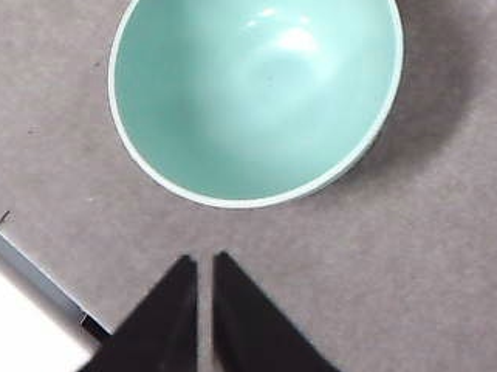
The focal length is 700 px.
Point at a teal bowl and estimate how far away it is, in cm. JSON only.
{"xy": [256, 58], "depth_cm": 33.1}
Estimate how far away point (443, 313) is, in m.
0.274
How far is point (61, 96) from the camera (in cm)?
36.5
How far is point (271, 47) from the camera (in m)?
0.330
